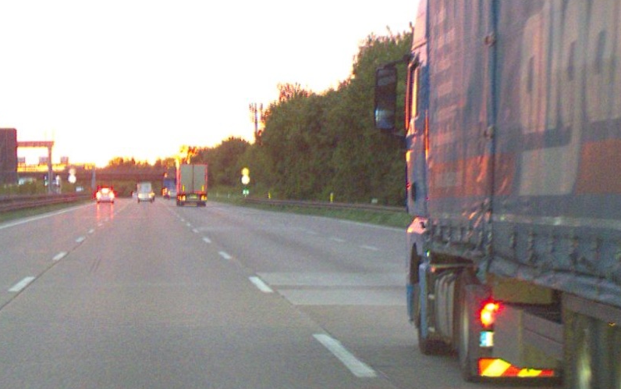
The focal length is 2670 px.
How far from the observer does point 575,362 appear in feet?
56.0

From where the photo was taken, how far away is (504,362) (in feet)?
66.3

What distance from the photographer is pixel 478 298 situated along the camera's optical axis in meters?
21.8

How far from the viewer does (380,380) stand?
821 inches

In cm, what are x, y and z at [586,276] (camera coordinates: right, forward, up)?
(164, 1605, -48)

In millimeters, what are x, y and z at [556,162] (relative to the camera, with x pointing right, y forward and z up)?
(1571, 17201, 200)

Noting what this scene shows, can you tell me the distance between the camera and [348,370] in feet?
71.5

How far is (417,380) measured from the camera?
20.9 meters

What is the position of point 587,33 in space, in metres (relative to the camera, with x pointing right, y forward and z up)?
(1.66, 16.19, 0.96)

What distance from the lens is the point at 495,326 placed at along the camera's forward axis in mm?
20719

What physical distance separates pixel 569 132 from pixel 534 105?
1.39 meters

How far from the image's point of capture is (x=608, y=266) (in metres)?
15.1

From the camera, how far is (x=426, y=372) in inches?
850
